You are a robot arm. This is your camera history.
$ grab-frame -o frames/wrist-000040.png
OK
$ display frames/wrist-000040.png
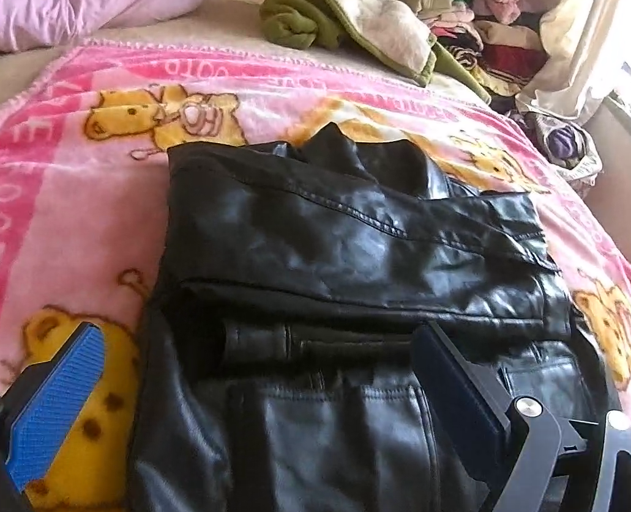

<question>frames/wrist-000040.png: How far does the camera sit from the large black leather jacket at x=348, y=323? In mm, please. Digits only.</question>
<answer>262</answer>
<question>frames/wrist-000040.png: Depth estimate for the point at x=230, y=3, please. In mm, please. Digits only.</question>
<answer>1109</answer>
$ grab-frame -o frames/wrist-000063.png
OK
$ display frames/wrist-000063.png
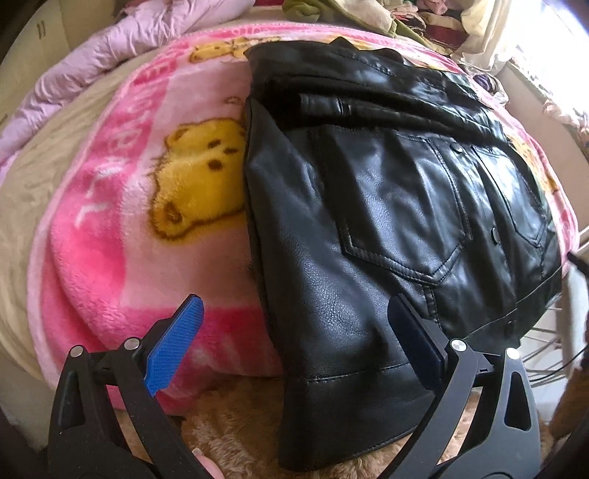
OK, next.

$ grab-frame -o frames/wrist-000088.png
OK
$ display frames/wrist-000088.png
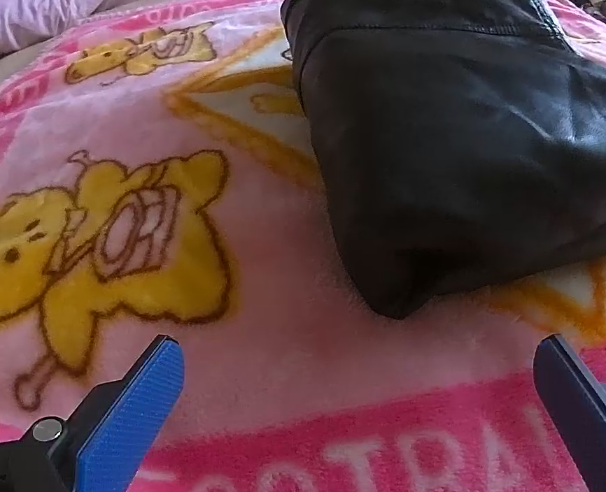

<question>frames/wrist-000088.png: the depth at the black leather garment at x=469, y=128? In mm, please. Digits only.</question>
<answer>171</answer>
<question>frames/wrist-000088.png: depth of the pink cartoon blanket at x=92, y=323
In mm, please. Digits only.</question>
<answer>207</answer>
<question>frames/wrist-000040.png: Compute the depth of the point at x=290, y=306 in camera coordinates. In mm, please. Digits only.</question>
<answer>248</answer>
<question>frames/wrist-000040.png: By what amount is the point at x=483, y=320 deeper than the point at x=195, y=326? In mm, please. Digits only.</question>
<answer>69</answer>
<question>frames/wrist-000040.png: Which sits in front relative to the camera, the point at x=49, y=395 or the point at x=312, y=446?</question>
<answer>point at x=49, y=395</answer>
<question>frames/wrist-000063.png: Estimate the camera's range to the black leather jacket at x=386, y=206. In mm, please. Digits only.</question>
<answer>157</answer>
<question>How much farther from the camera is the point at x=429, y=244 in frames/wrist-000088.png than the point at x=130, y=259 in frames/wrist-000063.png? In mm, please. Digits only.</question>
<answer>41</answer>
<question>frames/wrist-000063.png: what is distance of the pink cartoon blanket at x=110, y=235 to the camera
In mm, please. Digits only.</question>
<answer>139</answer>
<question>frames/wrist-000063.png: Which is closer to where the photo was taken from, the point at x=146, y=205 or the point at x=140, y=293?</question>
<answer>point at x=140, y=293</answer>
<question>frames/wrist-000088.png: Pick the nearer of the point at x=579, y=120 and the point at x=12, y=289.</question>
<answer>point at x=579, y=120</answer>
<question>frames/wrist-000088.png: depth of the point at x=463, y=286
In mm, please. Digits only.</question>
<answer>205</answer>
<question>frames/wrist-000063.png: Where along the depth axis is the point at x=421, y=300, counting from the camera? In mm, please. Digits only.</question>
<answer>130</answer>
